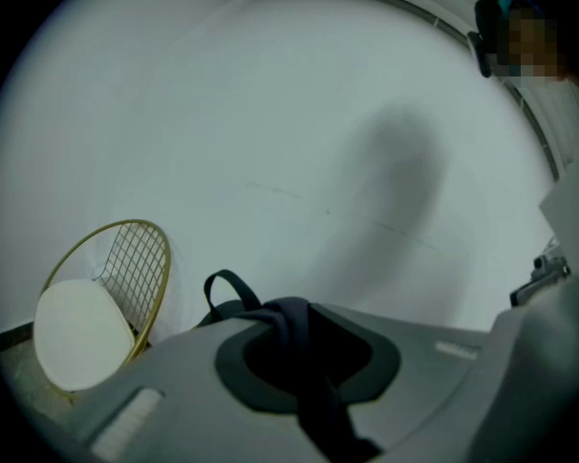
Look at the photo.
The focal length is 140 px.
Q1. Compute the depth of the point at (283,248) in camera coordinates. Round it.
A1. Roughly 0.33 m.

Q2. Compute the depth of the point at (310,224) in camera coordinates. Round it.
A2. Roughly 0.32 m.

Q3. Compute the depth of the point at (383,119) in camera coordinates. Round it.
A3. Roughly 0.31 m.

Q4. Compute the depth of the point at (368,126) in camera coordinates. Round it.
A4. Roughly 0.32 m.

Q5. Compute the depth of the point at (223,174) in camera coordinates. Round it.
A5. Roughly 0.33 m.

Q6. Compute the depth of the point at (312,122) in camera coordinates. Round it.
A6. Roughly 0.32 m.

